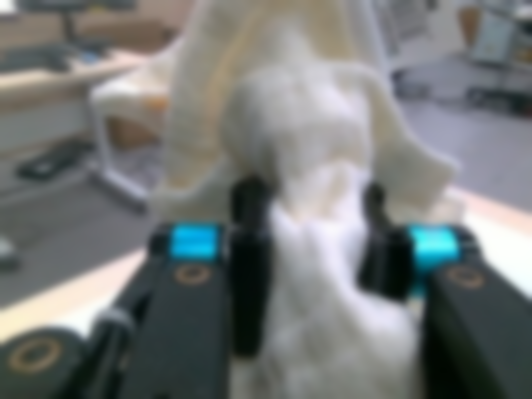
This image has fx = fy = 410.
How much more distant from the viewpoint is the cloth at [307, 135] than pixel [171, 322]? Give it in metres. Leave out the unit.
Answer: 0.05
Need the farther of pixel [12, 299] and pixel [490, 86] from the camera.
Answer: pixel [490, 86]
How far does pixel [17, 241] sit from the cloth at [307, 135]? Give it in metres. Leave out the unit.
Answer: 1.79
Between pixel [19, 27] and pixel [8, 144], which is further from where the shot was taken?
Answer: pixel [19, 27]
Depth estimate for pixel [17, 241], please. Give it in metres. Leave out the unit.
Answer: 1.59
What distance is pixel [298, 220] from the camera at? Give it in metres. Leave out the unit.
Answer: 0.09
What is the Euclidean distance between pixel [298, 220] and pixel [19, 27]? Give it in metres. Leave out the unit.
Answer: 2.45
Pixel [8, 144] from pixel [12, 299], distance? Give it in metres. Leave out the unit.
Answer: 0.69
